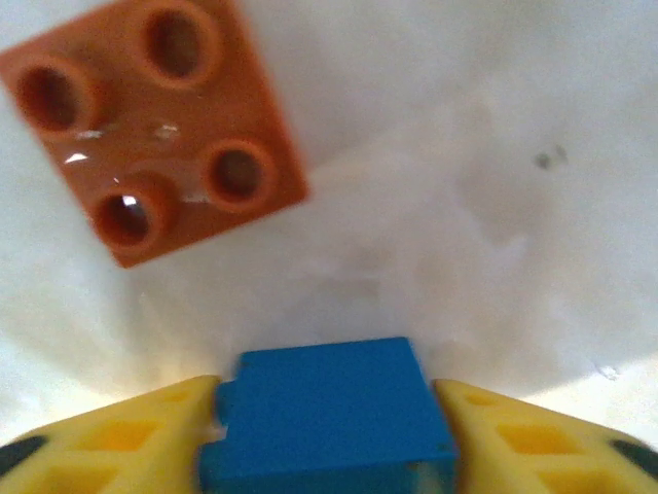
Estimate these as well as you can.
Please compute the straight-line distance between the point at <344, 144> and the point at <573, 426>. Answer in meters. Answer: 0.063
Estimate depth: the point at <137, 352>. Answer in meters. Answer: 0.089
If I'm looking through this camera, how far away is the point at <573, 426>, in meters? Answer: 0.068
